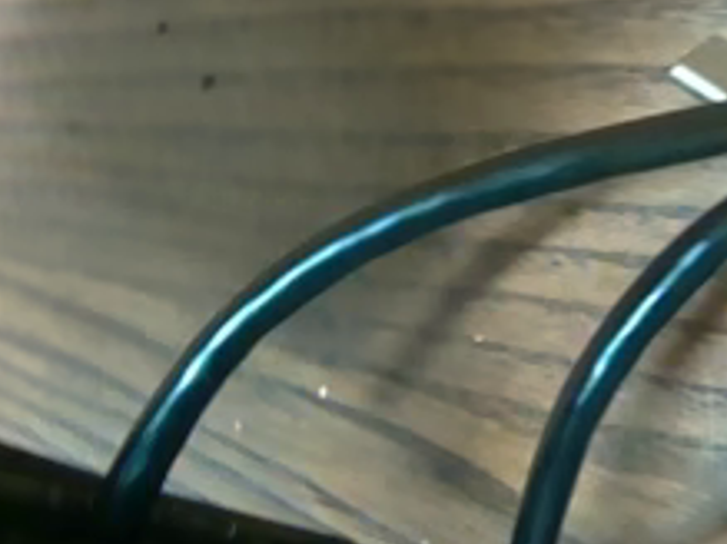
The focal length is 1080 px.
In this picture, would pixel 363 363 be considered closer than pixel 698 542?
No

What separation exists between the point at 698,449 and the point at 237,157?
80 mm

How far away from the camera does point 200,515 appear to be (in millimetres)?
113

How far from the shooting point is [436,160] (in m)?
0.139

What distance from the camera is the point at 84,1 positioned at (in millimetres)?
182

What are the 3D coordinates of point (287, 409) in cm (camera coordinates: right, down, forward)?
(-1.1, 2.1, 16.2)

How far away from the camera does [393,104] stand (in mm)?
143

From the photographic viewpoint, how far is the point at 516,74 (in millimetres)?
131

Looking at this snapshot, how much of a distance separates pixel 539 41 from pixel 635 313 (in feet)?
0.117

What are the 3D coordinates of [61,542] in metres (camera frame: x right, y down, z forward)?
(-0.026, 0.024, 0.098)

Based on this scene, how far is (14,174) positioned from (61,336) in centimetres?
2.9

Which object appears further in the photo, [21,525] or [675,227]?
[675,227]

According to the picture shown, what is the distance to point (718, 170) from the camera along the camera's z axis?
0.114 meters

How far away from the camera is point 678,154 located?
108 mm

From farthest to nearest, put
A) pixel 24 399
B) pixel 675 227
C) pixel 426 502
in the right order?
pixel 24 399, pixel 426 502, pixel 675 227

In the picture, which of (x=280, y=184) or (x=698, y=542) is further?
(x=280, y=184)

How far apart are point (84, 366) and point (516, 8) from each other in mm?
104

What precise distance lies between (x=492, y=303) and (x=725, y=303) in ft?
0.102

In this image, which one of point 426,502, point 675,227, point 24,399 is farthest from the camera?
point 24,399

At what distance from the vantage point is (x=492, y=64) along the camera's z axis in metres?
0.133

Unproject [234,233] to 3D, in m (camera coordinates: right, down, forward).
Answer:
(-0.018, -0.005, 0.165)

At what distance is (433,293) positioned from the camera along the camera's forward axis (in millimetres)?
142

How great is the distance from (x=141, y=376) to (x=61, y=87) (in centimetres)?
4.9
